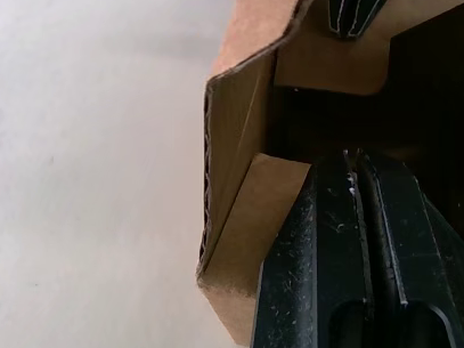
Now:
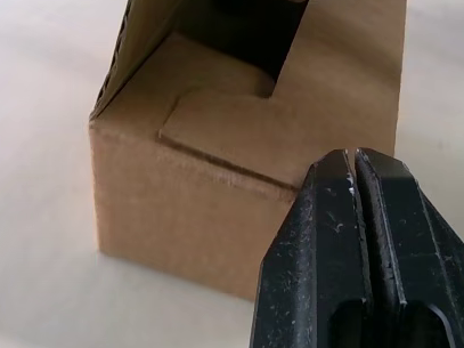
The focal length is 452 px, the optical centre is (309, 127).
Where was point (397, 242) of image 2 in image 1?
on the gripper
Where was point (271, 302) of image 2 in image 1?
on the gripper
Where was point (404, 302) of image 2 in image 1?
on the gripper
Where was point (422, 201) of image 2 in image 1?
on the gripper
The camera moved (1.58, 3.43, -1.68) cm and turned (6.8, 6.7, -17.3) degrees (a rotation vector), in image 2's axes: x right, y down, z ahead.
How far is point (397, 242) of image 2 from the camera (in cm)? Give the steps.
Match in image 1: it moves with the camera, so can't triangulate
Depth by eye ≈ 6.2 cm
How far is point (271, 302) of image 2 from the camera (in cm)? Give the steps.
Match in image 1: it moves with the camera, so can't triangulate
Depth by eye ≈ 5.8 cm
